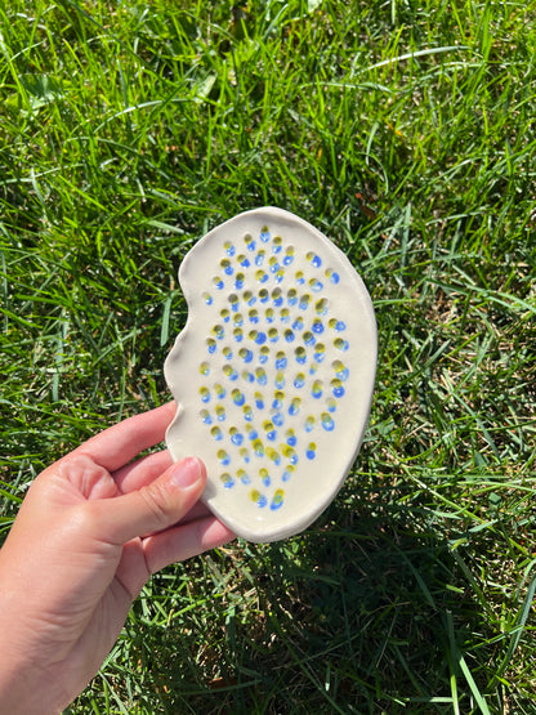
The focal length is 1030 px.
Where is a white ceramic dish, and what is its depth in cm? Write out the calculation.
Position in the image: (271, 370)
Edge pixels: (271, 540), (273, 208)
Apparent span = sqrt((273 - 271)^2 + (540 - 208)^2) = 332 px
Real span ≈ 16.5 cm
Distance from the camera = focal length * real span / apparent span = 1030 * 16.5 / 332 = 51.2 cm
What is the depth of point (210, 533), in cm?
52.6
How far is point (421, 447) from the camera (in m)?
0.58
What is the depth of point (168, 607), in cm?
57.8
